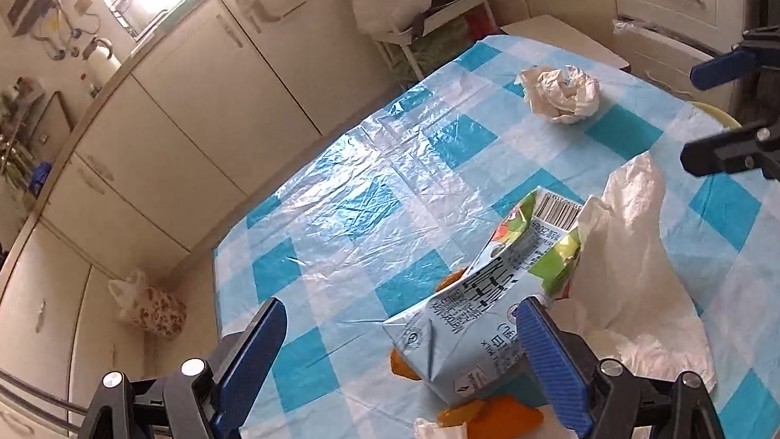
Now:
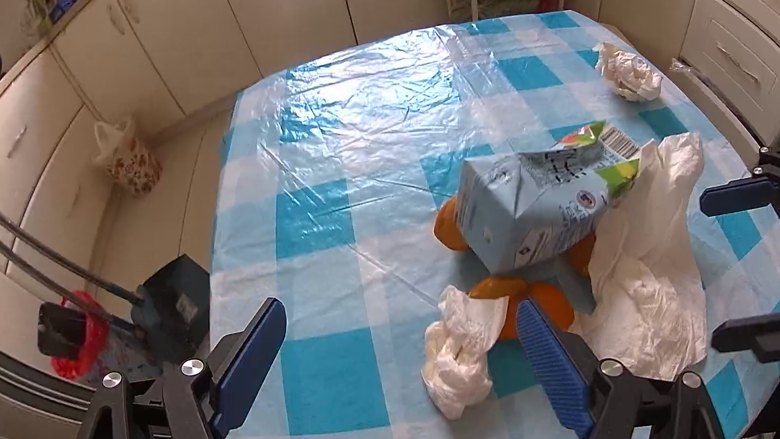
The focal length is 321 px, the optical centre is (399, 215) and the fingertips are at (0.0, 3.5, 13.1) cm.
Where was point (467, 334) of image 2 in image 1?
out of view
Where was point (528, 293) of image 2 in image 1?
[488, 409]
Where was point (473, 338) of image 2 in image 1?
out of view
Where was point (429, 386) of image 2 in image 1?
out of view
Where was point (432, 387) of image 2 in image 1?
out of view
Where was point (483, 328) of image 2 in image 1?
out of view
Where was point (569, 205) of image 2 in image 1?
[496, 334]
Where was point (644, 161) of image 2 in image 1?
[585, 227]
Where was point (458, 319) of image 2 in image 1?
out of view
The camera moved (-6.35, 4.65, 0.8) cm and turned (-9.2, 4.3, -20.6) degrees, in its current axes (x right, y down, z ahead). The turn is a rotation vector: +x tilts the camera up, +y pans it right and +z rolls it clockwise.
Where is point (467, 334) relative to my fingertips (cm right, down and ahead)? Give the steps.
Match in image 1: out of view, so can't triangulate
Depth: about 13.7 cm
Right of the camera: about 3.1 cm
Down from the camera: about 5.4 cm
From the fingertips = (right, down, depth) - fingertips = (3.1, 5.4, 13.7) - (0.0, 3.5, 13.1) = (3.1, 1.9, 0.6) cm
Between the fingers? no
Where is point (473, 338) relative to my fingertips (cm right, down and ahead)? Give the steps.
Match in image 1: out of view, so can't triangulate
Depth: about 13.6 cm
Right of the camera: about 3.4 cm
Down from the camera: about 5.7 cm
From the fingertips = (right, down, depth) - fingertips = (3.4, 5.7, 13.6) - (0.0, 3.5, 13.1) = (3.4, 2.2, 0.5) cm
Between the fingers? no
